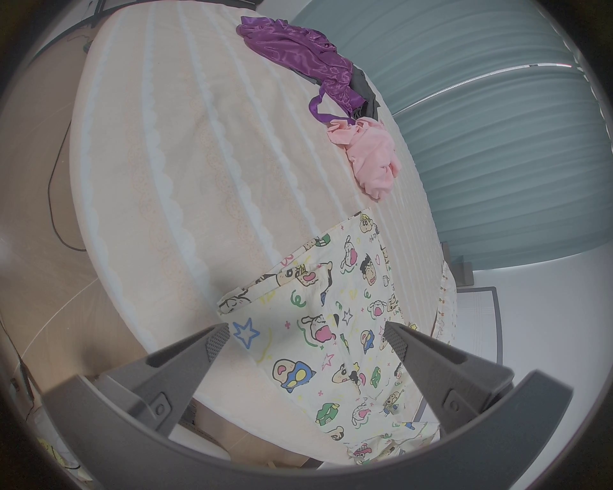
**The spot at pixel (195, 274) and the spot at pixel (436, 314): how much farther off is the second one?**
Approx. 58 centimeters

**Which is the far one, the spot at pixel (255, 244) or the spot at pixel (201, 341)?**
The spot at pixel (255, 244)

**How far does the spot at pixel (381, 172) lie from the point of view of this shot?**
Approx. 31 centimeters

